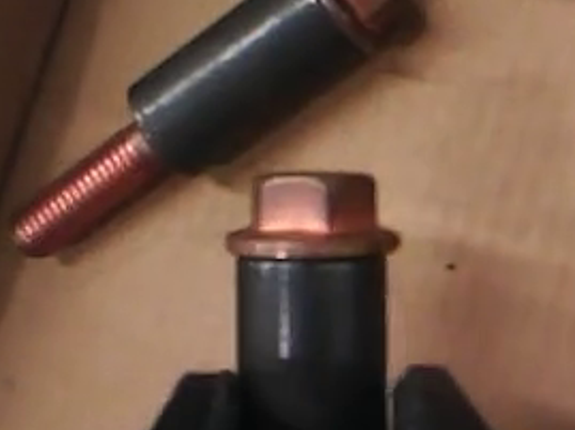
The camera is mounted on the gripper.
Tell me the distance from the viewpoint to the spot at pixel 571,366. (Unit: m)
Around 0.142 m
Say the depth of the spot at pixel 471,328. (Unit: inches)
Around 5.9 in
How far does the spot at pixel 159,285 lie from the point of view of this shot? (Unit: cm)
Around 16.6 cm
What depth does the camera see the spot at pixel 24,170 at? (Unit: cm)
Around 18.0 cm
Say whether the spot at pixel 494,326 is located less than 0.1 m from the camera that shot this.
No
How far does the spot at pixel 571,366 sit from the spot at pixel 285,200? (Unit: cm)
Around 5.5 cm
